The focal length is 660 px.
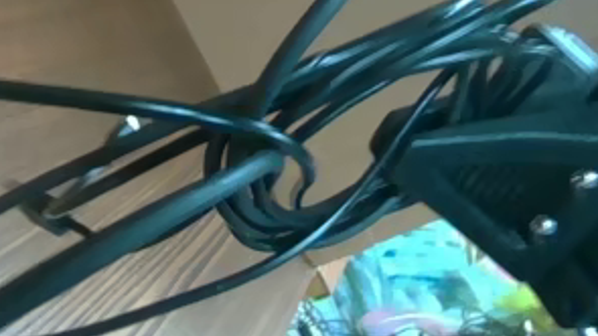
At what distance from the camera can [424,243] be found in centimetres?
267.9

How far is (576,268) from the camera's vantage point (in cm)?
22.2

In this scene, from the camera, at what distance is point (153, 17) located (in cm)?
82.9

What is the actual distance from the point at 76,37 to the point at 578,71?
563 mm

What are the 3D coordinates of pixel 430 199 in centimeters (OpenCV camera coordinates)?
(4.1, 1.0, 20.5)

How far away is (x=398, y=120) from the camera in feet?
0.64

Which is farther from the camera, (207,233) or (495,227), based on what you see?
(207,233)

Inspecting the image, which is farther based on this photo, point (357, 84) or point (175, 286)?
point (175, 286)

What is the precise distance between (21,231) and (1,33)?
18.6cm

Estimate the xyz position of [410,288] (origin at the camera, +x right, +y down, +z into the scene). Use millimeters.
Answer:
(462, 499, 2744)

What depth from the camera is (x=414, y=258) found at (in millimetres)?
2705

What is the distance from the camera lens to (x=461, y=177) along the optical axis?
206 millimetres

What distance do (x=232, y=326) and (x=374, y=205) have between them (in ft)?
1.83

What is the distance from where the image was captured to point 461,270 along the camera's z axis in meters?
2.67

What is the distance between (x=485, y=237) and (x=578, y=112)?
0.05 meters

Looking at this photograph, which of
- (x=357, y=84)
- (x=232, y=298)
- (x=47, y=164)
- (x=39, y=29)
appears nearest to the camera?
(x=357, y=84)

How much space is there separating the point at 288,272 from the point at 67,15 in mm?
439

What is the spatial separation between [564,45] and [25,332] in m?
0.42

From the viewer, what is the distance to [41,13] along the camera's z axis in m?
0.64

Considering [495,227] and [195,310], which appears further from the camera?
[195,310]

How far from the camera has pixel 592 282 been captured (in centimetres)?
22.1

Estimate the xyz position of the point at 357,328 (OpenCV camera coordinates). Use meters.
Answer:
(0.253, 0.692, 2.852)

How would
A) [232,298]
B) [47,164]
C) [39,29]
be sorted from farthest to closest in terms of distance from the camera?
1. [232,298]
2. [39,29]
3. [47,164]
